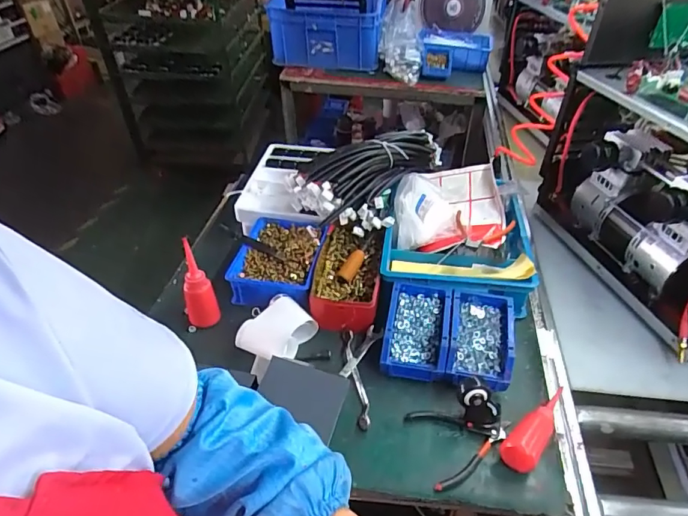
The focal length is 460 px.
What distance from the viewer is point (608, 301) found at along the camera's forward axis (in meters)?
0.910

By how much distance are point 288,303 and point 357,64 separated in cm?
156.7

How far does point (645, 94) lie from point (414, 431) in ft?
2.535

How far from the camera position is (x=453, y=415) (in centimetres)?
67.1

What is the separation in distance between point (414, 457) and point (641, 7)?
97.0cm

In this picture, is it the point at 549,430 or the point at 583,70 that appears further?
the point at 583,70

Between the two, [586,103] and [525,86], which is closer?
[586,103]

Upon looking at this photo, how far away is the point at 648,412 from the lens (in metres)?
0.713

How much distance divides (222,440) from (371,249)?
652 millimetres

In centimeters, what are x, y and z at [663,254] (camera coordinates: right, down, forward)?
(60.5, -0.5, 81.9)

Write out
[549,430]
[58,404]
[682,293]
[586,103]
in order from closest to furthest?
[58,404] < [549,430] < [682,293] < [586,103]

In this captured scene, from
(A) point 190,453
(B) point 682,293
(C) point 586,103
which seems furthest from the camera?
(C) point 586,103

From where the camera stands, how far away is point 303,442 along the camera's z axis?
1.130 feet

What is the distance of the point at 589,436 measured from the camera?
96.3 centimetres

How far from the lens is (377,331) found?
2.562 ft

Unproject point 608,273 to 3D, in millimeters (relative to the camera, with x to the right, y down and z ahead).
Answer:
(573, 35, 942)

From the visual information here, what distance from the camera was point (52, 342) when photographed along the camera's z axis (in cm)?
21.4

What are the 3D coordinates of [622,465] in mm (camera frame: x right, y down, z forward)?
(616, 459, 927)

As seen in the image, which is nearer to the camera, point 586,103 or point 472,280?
point 472,280

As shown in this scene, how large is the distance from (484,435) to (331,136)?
213.3 centimetres

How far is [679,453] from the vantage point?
89.1 cm

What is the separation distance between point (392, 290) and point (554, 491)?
40.5cm

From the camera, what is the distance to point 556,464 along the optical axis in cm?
61.0
